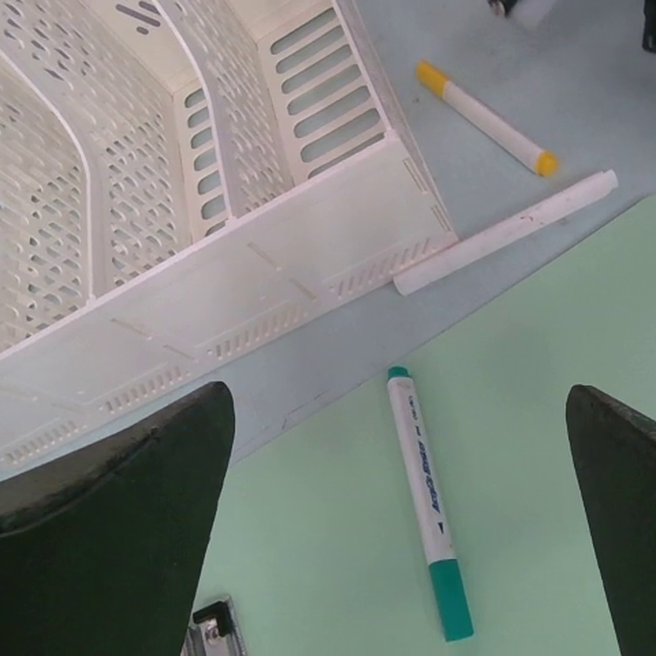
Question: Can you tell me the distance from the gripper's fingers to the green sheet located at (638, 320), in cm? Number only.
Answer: 15.8

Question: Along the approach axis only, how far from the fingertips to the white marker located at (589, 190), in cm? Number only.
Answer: 15.5

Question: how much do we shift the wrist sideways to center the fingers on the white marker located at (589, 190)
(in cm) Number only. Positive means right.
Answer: 9.4

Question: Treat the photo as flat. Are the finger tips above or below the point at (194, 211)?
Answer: below

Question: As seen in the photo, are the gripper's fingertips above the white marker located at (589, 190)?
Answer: no

